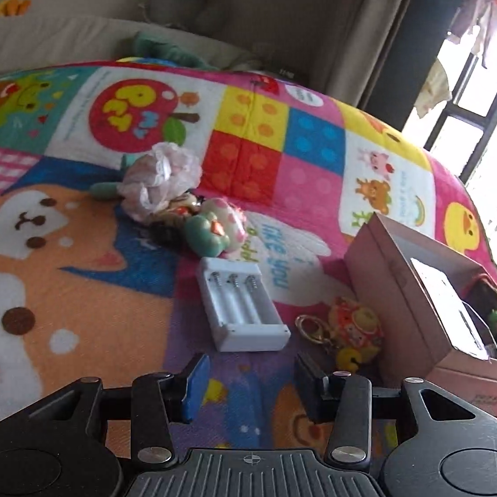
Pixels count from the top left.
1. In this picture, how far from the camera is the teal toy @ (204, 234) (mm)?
About 251 mm
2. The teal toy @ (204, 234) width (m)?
About 0.031 m
